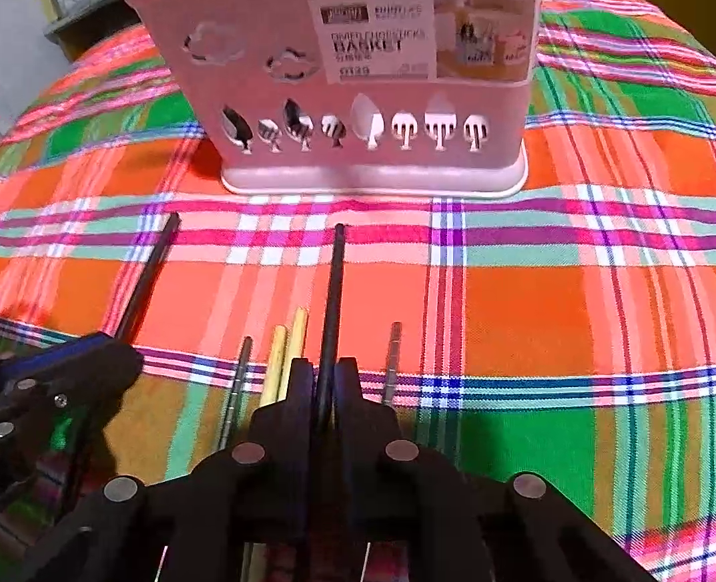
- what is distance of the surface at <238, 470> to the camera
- 7.2 centimetres
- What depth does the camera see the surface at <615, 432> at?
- 10.6 centimetres
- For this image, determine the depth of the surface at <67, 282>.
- 17.2 centimetres
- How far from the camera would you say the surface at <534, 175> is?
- 16.3 centimetres
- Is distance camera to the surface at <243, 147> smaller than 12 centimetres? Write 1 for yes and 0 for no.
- 0
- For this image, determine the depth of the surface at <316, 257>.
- 15.9 centimetres
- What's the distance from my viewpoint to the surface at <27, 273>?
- 18.1 centimetres
